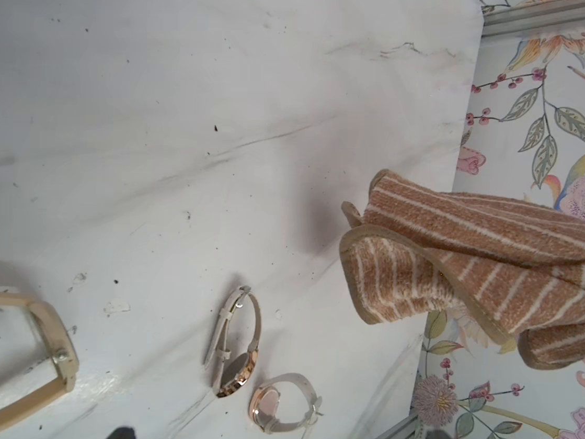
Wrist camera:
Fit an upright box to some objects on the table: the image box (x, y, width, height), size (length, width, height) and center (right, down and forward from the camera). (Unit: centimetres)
1. wristwatch: [204, 286, 57, 112]; [6.9, 2.5, 2.5]; [-4.0, 7.7, 23.0] cm

